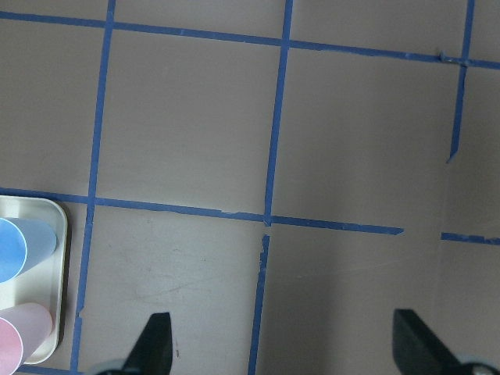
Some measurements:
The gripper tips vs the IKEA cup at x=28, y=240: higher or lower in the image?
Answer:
lower
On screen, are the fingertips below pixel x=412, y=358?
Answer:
no
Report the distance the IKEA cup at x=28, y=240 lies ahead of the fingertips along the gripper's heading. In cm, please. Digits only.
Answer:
24.8
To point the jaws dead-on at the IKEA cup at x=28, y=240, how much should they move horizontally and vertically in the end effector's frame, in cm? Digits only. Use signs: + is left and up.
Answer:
27.0, -3.0
